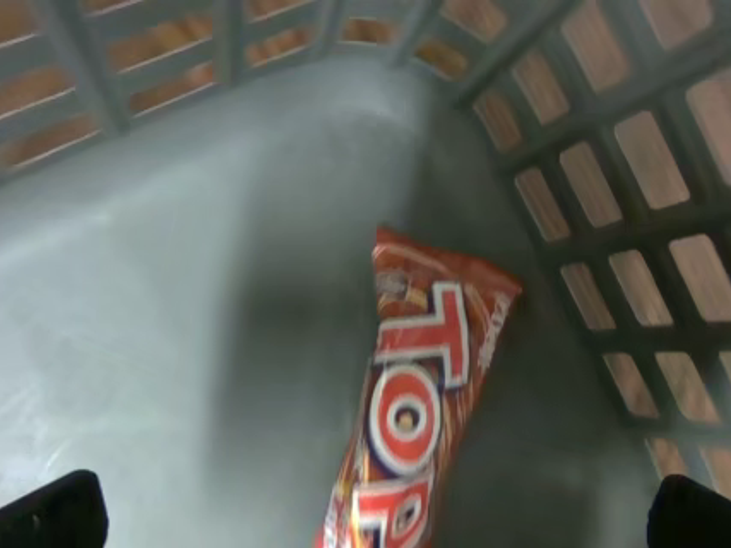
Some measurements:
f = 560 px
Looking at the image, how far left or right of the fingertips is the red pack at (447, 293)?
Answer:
23 mm right
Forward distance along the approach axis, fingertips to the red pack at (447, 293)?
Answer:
about 101 mm
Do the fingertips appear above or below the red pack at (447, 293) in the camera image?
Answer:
below
